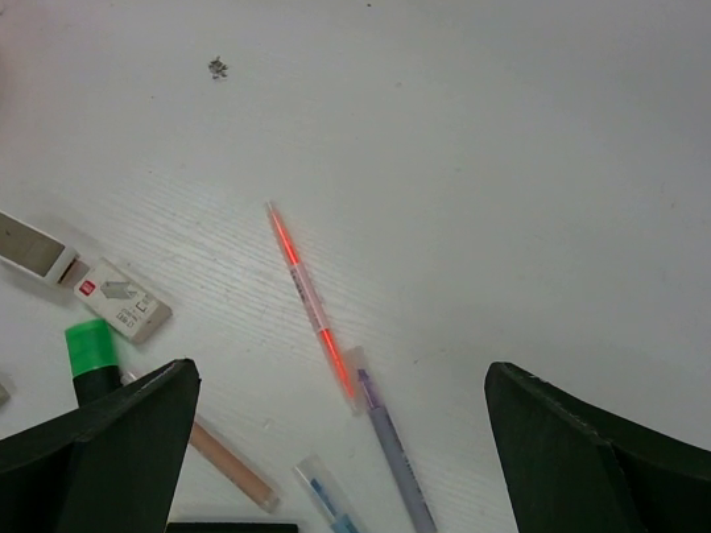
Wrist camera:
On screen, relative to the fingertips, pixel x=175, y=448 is lower.
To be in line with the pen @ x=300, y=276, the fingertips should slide 26 mm left.
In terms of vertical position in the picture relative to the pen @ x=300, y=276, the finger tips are further down.
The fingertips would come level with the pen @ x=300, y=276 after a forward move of 150 mm.
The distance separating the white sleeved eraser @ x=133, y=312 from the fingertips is 214 mm.
